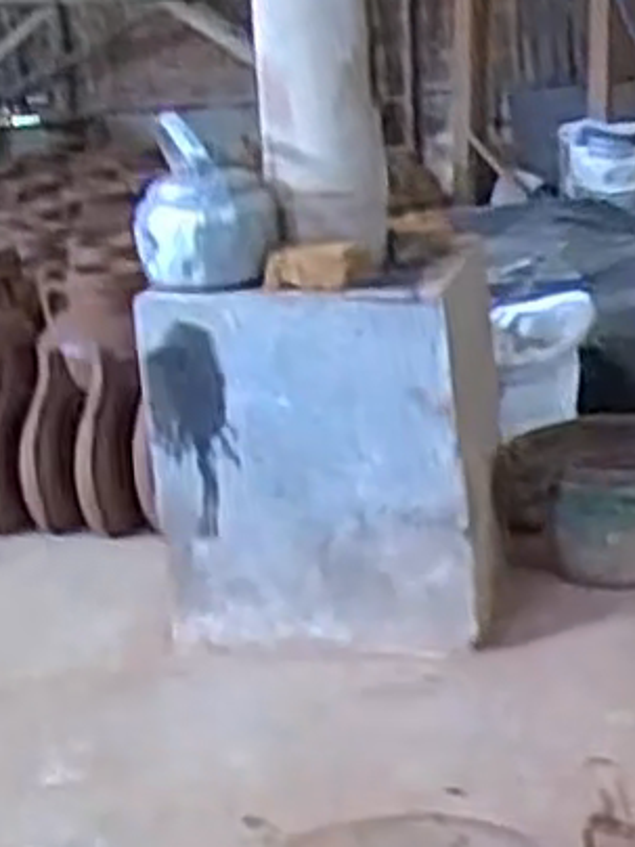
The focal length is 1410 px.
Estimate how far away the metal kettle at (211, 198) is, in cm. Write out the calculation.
Edges: (175, 111), (175, 289)
Physical span ≈ 20.2 cm
Apparent span = 289 - 111 = 178 px
Depth = focal length · physical span / apparent span = 1410 · 20.2 / 178 = 160.0 cm
